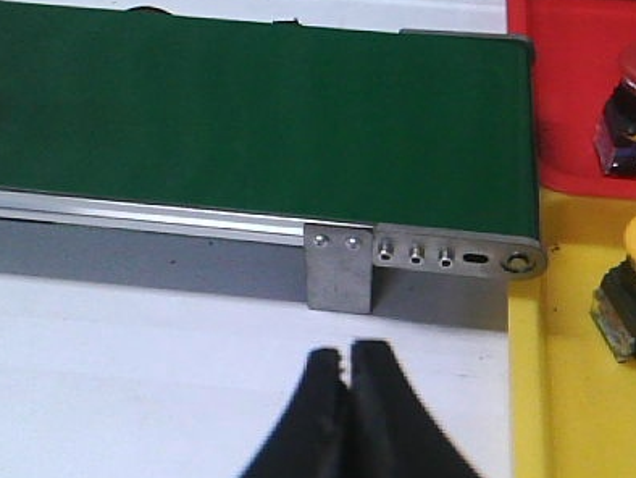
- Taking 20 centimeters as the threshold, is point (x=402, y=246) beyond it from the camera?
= Yes
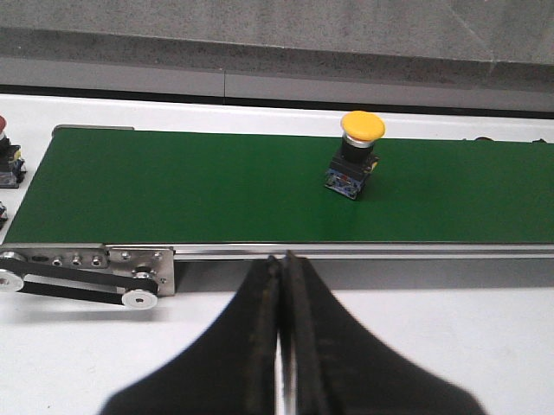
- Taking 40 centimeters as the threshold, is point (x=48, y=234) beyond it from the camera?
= No
